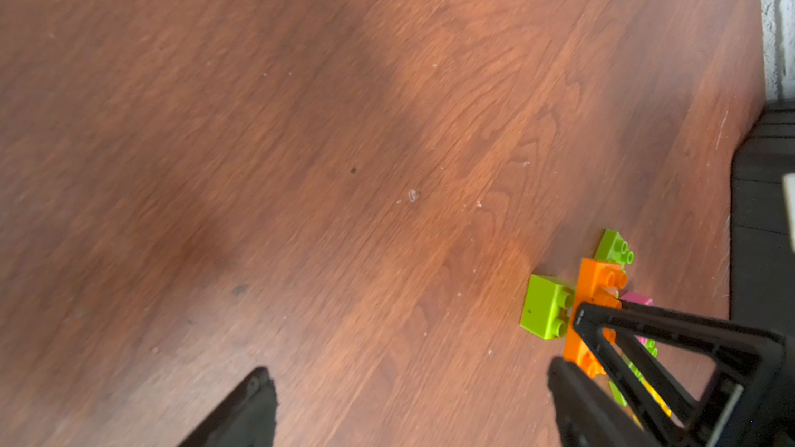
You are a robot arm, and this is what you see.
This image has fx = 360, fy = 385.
<question>Compute the depth of the orange lego block at pixel (602, 278) in camera coordinates. (Unit: inches) Digits only.</question>
<answer>8.6</answer>
<question>Relative to the hand, does the orange lego block at pixel (602, 278) fall on the left or right?</question>
<answer>right</answer>
